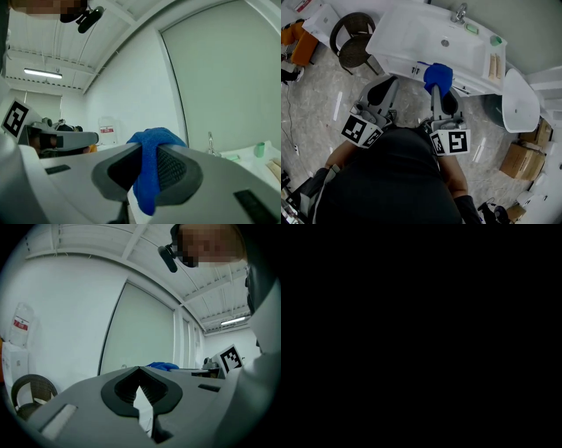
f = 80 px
Quick one: depth of the cloth at (152, 170), in cm? Round it. Answer: 10
Is the point at (198, 68) out past 40 centimetres from the camera? (yes/no) Answer: yes
the depth at the point at (193, 98), in cm? Round it. Answer: 78
